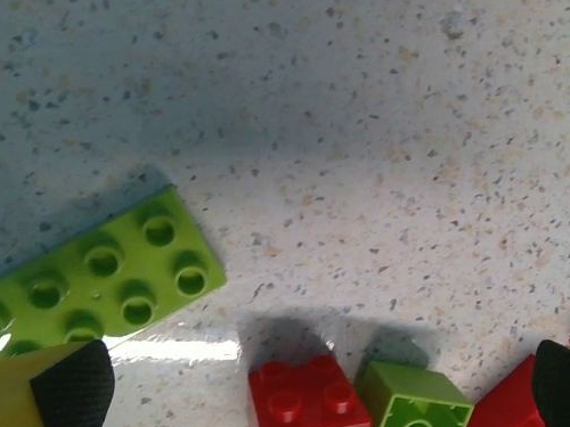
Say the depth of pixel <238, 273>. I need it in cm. 13.9 cm, roughly.
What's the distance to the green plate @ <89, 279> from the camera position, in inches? The green plate @ <89, 279> sits about 4.8 in away.
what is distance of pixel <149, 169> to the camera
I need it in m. I'd say 0.127 m.
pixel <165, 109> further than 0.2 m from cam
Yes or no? No.
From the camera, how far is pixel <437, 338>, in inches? Somewhere near 6.3 in.
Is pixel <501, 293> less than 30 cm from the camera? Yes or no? Yes.
